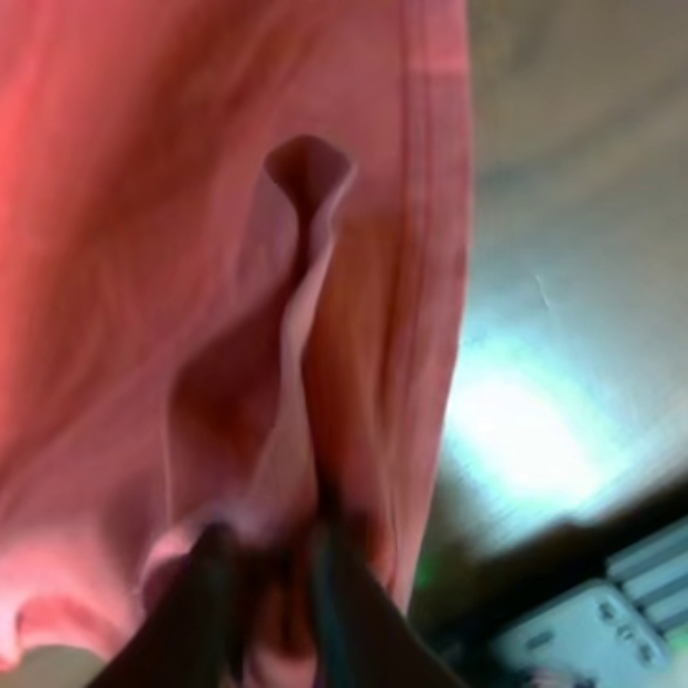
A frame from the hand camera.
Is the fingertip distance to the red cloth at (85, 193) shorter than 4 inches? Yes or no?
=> No
